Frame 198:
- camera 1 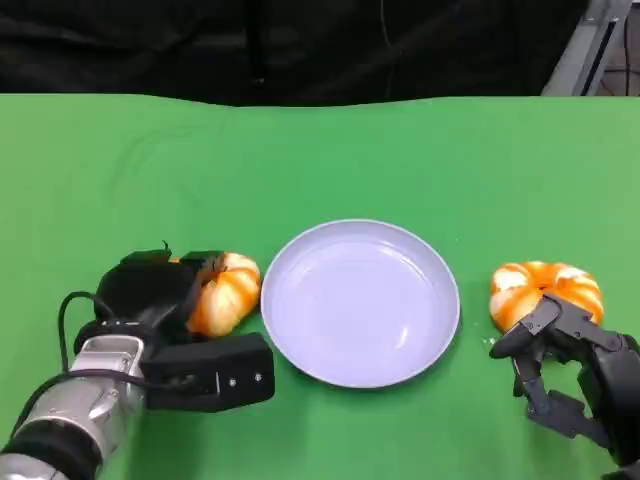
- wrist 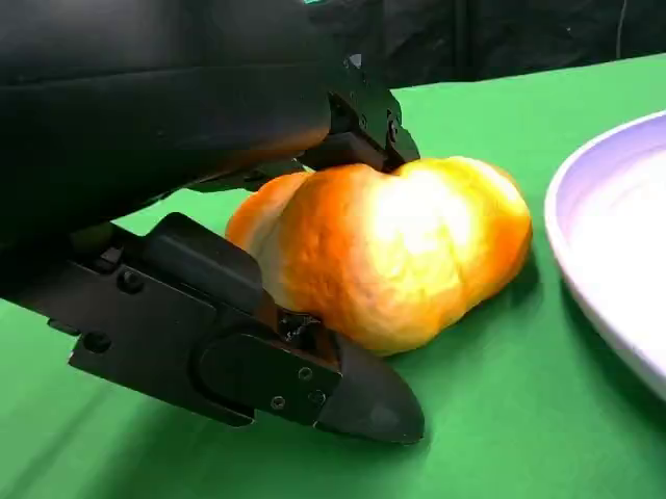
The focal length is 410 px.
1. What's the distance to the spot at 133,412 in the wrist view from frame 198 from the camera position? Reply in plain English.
Maybe 13.3 cm.
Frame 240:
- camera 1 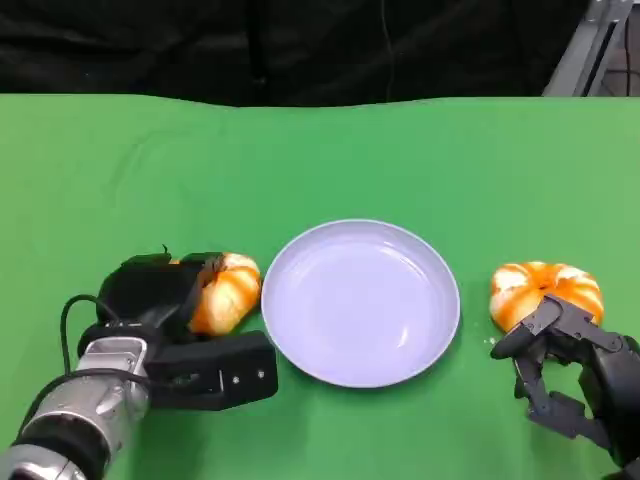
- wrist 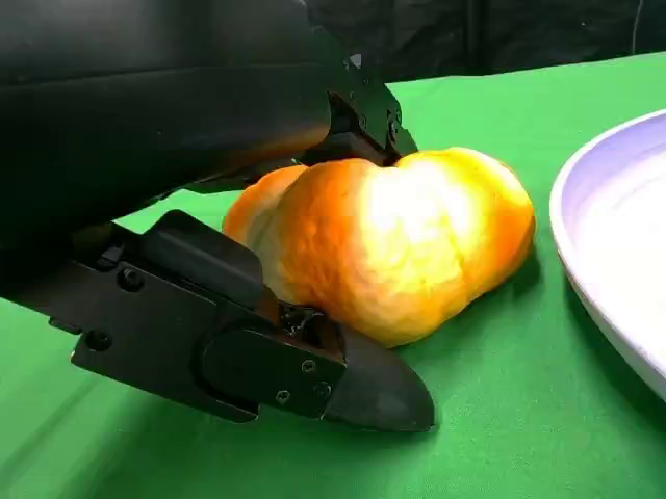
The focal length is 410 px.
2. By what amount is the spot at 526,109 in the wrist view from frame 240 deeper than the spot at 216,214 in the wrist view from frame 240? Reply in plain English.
Roughly 4.2 cm.
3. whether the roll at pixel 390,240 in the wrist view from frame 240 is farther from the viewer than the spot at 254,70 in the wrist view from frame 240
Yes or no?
yes
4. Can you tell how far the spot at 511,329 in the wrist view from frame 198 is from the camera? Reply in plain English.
Somewhere near 12.7 cm.
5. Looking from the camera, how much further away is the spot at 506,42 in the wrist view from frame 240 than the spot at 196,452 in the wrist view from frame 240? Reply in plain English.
The spot at 506,42 in the wrist view from frame 240 is 58.7 cm farther back.
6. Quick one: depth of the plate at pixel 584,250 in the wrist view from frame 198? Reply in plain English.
Approximately 13.7 cm.
